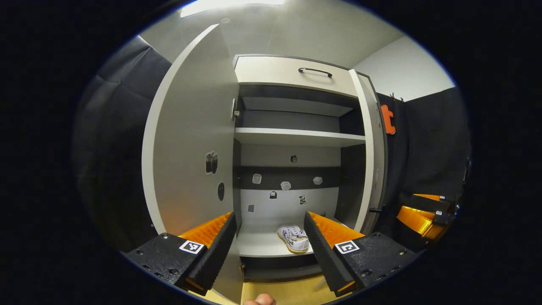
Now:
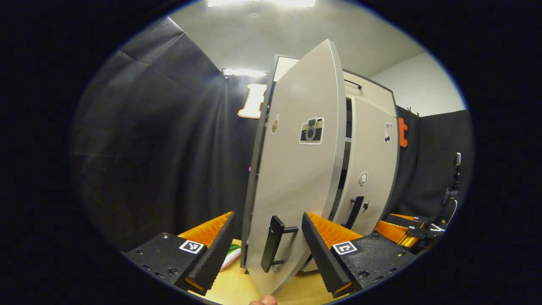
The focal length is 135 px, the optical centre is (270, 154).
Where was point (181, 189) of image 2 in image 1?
hidden
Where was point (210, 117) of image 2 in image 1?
hidden
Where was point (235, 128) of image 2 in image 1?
hidden
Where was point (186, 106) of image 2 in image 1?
hidden
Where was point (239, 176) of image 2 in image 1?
hidden
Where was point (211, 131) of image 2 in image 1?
hidden
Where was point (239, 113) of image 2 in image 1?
hidden
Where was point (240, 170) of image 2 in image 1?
hidden
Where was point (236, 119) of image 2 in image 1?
hidden
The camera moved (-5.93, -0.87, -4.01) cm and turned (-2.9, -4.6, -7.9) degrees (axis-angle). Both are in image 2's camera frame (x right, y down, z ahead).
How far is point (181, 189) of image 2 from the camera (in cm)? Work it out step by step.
In image 1: hidden, so can't triangulate
Estimated depth: about 61.3 cm
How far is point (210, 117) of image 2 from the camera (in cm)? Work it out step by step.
In image 1: hidden, so can't triangulate
Estimated depth: about 83.8 cm
